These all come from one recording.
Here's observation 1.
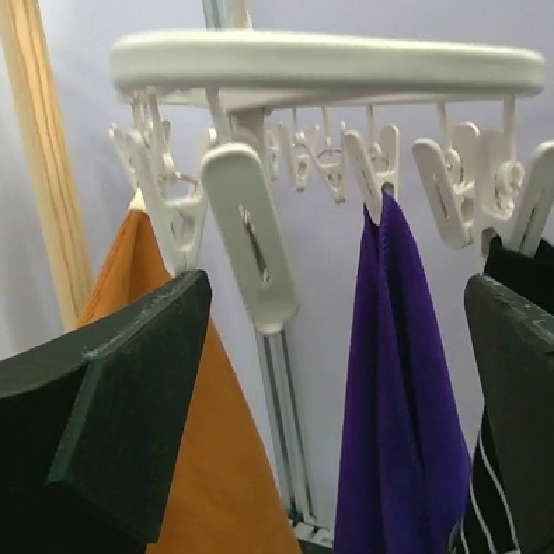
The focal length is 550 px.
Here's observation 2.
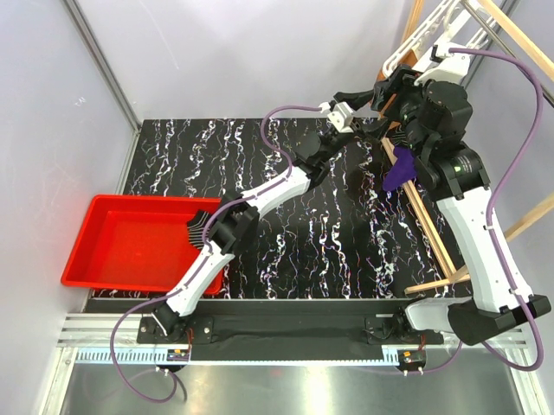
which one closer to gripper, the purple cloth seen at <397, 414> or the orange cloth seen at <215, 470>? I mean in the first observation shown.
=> purple cloth
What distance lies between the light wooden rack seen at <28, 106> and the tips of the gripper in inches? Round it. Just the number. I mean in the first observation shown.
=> 11
